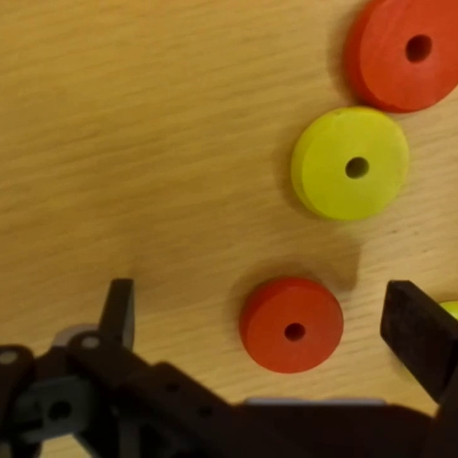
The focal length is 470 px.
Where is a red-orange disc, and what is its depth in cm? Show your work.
Pixel: (289, 314)
Endpoints: (239, 324), (343, 324)
Size in pixels = 343 - 239 = 104 px
True size ≈ 3.7 cm
Distance = focal length · true size / size in pixels = 470 · 3.7 / 104 = 16.7 cm
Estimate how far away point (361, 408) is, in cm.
9.5
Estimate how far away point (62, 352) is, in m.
0.116
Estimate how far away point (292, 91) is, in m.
0.147
